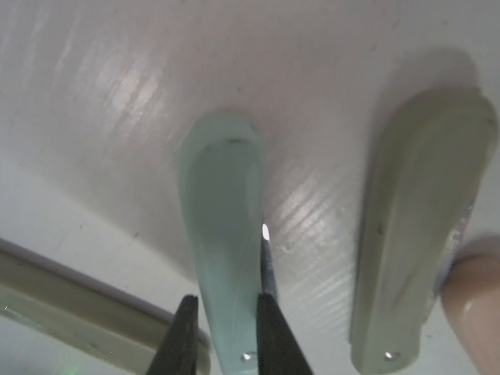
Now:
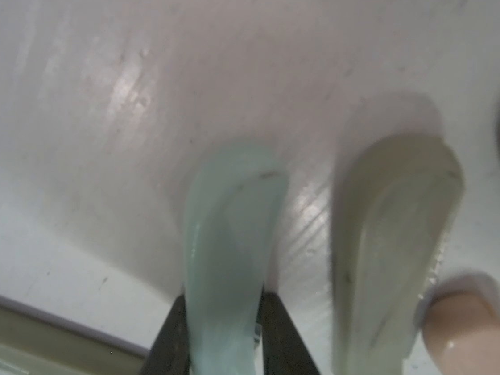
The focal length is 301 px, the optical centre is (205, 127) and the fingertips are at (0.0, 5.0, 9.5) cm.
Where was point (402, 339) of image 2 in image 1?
[423, 301]
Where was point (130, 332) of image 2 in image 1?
[152, 294]
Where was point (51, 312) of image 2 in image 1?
[78, 270]
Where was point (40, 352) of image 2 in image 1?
[66, 308]
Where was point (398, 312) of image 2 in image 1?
[422, 270]
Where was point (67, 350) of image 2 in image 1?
[92, 308]
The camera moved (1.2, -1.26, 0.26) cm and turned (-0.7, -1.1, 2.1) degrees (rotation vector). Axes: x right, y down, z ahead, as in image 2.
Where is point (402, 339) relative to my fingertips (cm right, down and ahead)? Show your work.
Same point in image 1: (423, 301)
Lens distortion: small
Without the rotation = (423, 301) rotated by (0.7, 1.1, -2.1) degrees = (437, 290)
Shift in y = 290 - 339 = -49 px
Pixels from centre = 290 - 127 = 163 px
Depth = (focal length * move down - pixels from centre * move ahead) / shift = (301 * (-1.26) - 163 * 0.26) / (-49) = (-379.26 - 42.38) / (-49) = -421.64 / (-49) = 8.6 cm
Right of the camera ~ 5.6 cm
Down from the camera ~ 5.7 cm
From the fingertips = (right, down, depth) - fingertips = (5.6, 5.7, 8.6) - (0.0, 5.0, 9.5) = (5.6, 0.7, -0.9) cm
Is that point where the fingertips would close? no
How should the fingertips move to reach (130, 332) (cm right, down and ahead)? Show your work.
Same point in image 1: (152, 294)
Lens distortion: small
Without the rotation = (152, 294) rotated by (0.7, 1.1, -2.1) degrees = (164, 290)
Shift in y = 290 - 332 = -42 px
Pixels from centre = 290 - 127 = 163 px
Depth = (focal length * move down - pixels from centre * move ahead) / shift = (301 * (-1.26) - 163 * 0.26) / (-42) = (-379.26 - 42.38) / (-42) = -421.64 / (-42) = 10.0 cm
Right of the camera ~ -2.6 cm
Down from the camera ~ 6.4 cm
From the fingertips = (right, down, depth) - fingertips = (-2.6, 6.4, 10.0) - (0.0, 5.0, 9.5) = (-2.6, 1.4, 0.5) cm
Is that point where the fingertips would close? maybe
